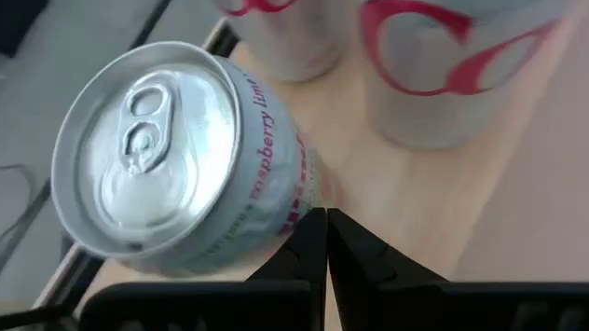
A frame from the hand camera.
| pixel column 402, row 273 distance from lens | 6.1 cm |
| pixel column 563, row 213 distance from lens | 18.2 cm |
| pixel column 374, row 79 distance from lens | 12.0 cm |
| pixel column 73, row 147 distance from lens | 10.1 cm |
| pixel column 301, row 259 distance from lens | 6.7 cm |
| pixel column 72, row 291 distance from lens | 22.9 cm |
